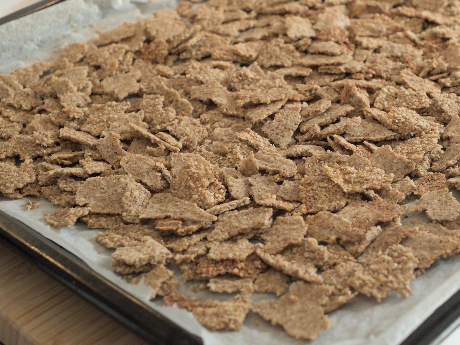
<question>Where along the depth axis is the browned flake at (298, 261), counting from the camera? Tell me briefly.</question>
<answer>Somewhere near 402 millimetres.</answer>
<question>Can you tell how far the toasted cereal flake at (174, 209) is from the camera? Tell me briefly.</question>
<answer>Looks like 430 millimetres.</answer>
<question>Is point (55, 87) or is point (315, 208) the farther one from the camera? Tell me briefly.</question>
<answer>Point (55, 87).</answer>
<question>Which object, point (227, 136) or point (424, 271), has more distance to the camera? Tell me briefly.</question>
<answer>Point (227, 136) is deeper.</answer>
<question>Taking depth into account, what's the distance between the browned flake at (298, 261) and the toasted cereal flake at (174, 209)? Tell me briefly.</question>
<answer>~76 millimetres</answer>
